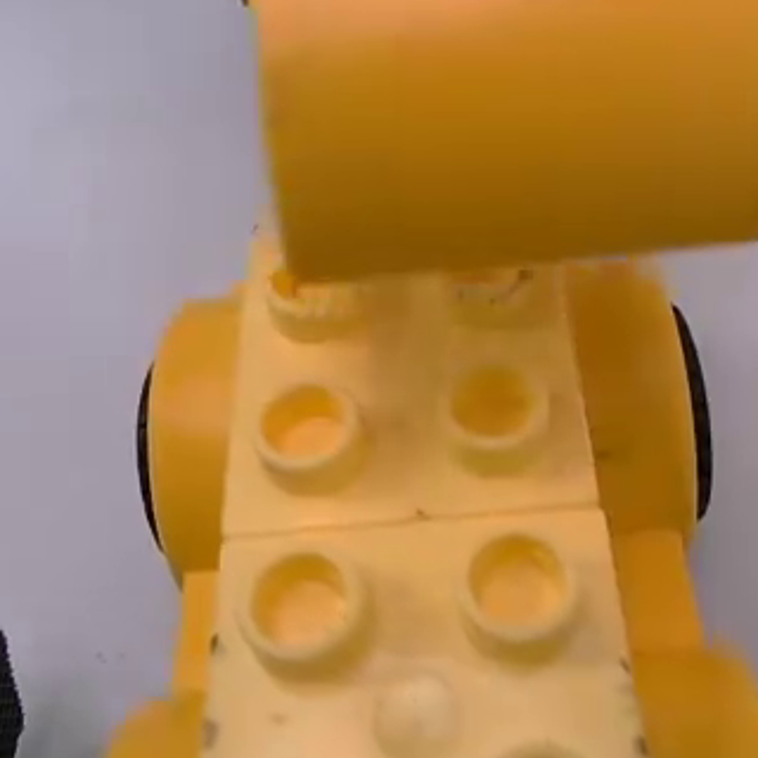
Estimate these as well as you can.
Vertically, in the tool's frame, how far is it from the tool tip's line to the curved block at pixel (x=519, y=34)? Use a full sentence.

Seen from the wrist camera, the curved block at pixel (x=519, y=34) sits off the gripper axis vertically, at 6.5 cm up.

how far left or right do the fingers have to go to be in line with the curved block at pixel (x=519, y=34)
Use a full sentence.

The lateral shift required before the jaws line up with the curved block at pixel (x=519, y=34) is 0.3 cm right.

